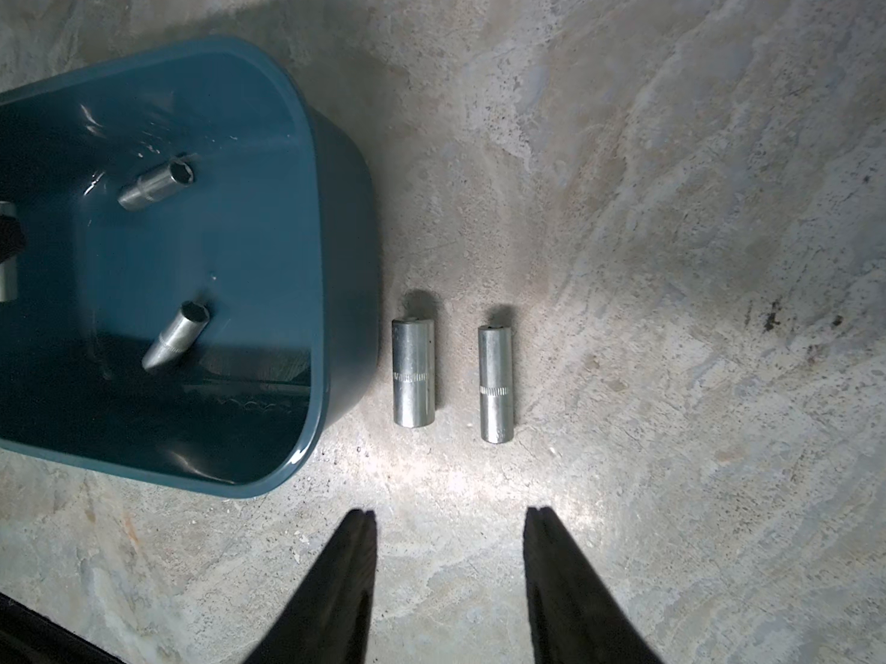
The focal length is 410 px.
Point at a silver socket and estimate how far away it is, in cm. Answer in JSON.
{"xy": [415, 402], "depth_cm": 18.2}
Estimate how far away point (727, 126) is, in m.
0.150
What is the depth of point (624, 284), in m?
0.166
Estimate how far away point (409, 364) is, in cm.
18.0
